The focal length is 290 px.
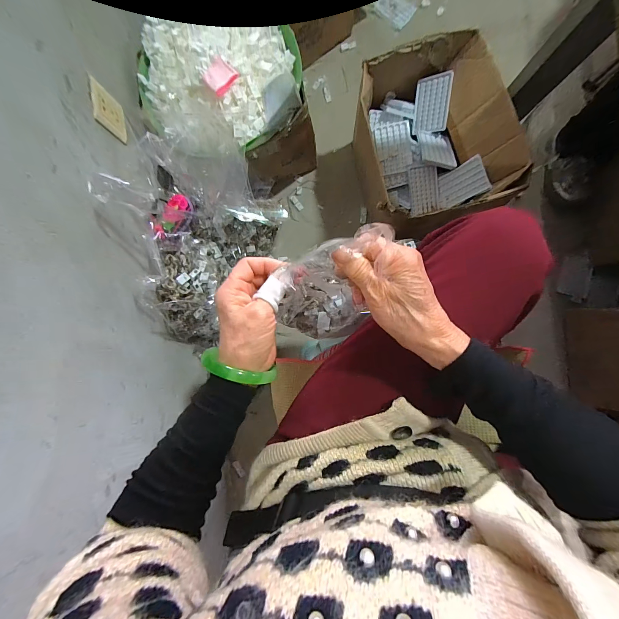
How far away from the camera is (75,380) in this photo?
437mm

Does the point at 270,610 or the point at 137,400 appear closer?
the point at 270,610

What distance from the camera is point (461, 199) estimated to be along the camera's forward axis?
0.784 m

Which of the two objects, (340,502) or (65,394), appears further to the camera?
(65,394)

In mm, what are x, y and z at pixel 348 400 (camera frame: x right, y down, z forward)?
(41, 96, 304)

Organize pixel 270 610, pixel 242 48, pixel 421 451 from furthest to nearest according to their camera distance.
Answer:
pixel 242 48, pixel 421 451, pixel 270 610

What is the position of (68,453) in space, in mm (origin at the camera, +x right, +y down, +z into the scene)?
(-341, 204, 408)

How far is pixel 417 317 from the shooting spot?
0.751 feet

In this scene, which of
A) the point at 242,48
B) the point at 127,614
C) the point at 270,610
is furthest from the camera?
the point at 242,48

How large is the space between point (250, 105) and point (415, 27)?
2.660 ft

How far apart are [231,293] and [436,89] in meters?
0.863

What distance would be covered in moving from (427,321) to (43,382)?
50.0 cm

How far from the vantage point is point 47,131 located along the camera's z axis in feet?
1.494

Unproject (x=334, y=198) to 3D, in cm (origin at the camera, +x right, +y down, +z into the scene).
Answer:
(8.7, -38.1, 98.7)

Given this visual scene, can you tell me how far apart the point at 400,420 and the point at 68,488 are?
46.2cm

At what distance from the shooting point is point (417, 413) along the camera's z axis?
288mm

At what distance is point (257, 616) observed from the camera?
0.140 m

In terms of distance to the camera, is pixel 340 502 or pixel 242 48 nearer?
pixel 340 502

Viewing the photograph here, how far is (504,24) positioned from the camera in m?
1.066

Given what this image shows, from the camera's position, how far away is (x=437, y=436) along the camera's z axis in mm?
297

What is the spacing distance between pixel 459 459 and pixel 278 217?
0.833m

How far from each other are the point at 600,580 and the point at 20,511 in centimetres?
53.5

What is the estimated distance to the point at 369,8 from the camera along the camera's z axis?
3.275ft
